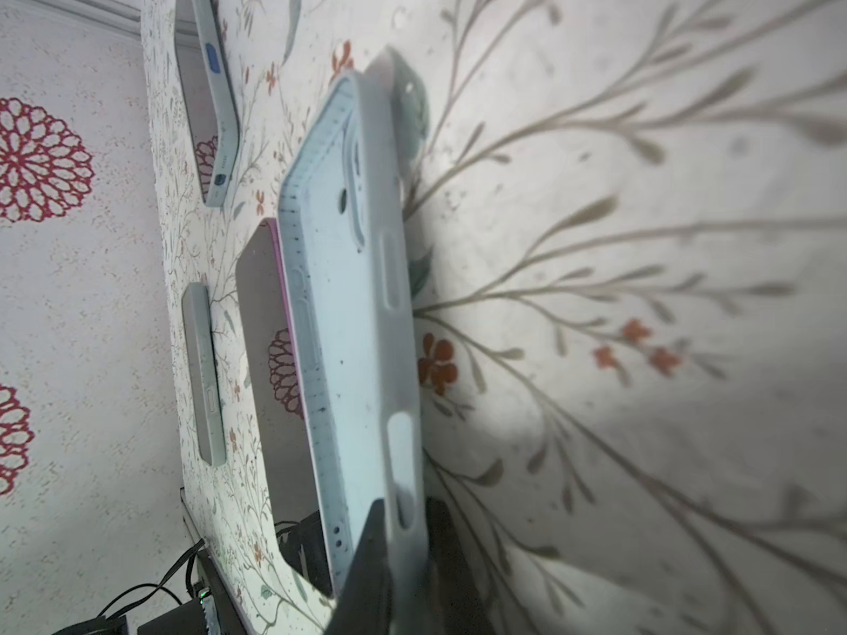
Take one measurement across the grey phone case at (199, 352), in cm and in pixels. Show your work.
Physical size ≈ 14.4 cm
Edge pixels: (192, 283), (213, 466)
Size in the image = √((213 - 192)² + (466 - 283)²) = 184 px
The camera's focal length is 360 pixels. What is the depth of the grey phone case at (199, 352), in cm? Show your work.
Distance = focal length × physical size / size in the image = 360 × 14.4 / 184 = 28.2 cm
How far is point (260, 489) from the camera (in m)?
0.229
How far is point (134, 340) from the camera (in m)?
0.583
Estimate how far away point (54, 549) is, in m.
0.503
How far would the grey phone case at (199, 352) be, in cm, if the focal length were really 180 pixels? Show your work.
Distance = focal length × physical size / size in the image = 180 × 14.4 / 184 = 14.1 cm
